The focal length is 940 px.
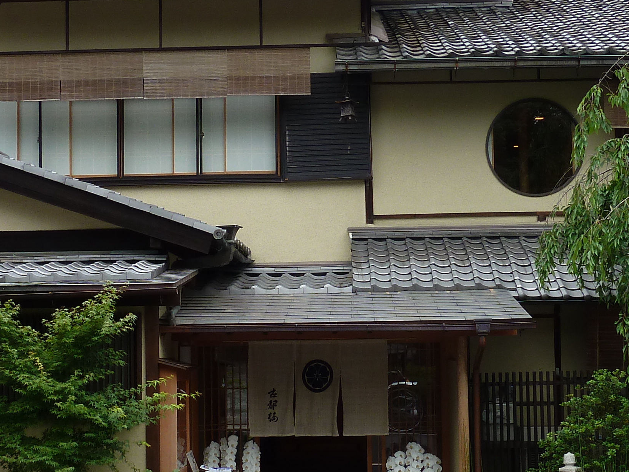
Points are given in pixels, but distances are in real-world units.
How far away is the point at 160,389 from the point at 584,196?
5.08 m

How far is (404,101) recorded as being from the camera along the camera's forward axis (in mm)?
14041

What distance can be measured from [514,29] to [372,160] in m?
3.25

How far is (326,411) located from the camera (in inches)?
480

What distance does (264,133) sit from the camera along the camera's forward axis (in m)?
14.2

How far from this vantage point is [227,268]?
13.1 metres

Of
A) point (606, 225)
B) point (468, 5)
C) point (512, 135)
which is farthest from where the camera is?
point (468, 5)

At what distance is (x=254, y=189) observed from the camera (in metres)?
13.9

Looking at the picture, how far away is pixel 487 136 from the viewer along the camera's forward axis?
13923mm

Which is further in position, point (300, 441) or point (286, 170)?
point (300, 441)

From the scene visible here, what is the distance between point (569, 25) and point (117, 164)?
24.3 ft

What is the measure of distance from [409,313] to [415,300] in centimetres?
72

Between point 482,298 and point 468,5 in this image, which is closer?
point 482,298

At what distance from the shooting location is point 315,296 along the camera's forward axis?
11742mm

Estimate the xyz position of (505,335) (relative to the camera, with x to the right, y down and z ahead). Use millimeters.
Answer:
(2631, 1375, 12771)

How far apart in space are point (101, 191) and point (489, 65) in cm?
572

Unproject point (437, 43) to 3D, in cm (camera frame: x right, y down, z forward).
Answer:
(184, -288, 1427)

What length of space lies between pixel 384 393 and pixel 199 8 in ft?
21.2

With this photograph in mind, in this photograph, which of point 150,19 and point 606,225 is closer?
point 606,225

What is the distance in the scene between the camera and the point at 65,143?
14299 millimetres

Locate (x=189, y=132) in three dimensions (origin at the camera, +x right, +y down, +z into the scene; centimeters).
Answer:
(-186, -153, 1421)

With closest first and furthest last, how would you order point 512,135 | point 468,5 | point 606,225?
point 606,225 → point 512,135 → point 468,5

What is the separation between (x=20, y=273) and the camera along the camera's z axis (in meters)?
10.4
